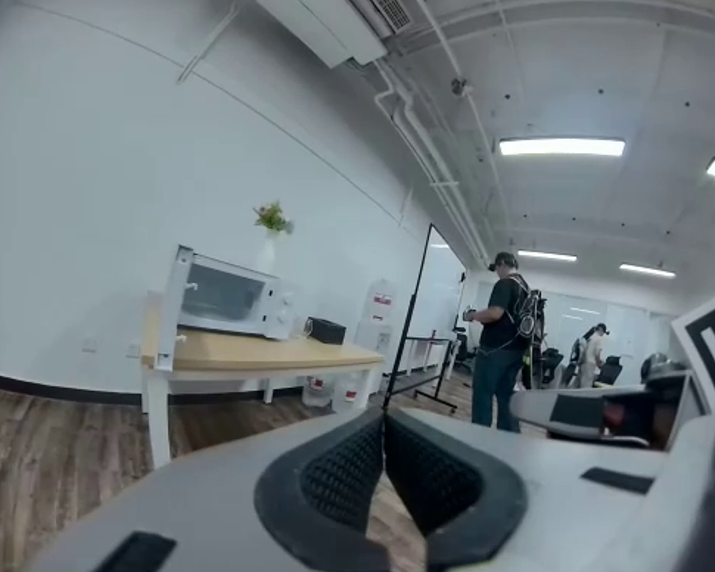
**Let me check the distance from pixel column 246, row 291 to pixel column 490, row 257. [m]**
around 5.778m

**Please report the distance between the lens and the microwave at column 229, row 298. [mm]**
around 869mm

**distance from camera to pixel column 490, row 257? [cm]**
around 513.6cm

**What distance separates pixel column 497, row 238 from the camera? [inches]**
around 196.2in

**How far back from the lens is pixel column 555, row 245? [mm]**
around 4334mm

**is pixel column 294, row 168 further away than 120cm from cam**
yes

